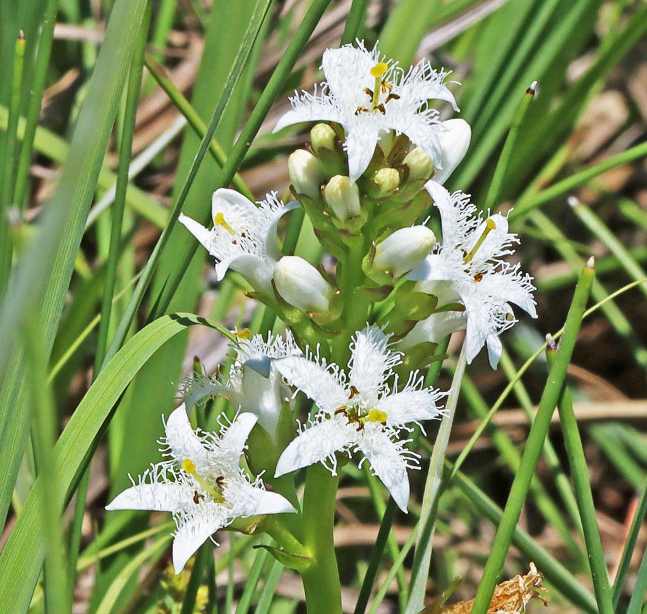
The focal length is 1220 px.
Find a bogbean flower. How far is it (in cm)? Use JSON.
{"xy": [201, 482], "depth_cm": 16.1}
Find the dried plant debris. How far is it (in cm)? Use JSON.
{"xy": [503, 596], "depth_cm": 17.2}
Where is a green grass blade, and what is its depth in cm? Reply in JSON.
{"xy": [583, 494], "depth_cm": 15.8}
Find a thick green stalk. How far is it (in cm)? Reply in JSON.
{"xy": [112, 256], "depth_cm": 18.1}
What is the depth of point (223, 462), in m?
0.16
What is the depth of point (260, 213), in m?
0.17
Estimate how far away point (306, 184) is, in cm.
16.2
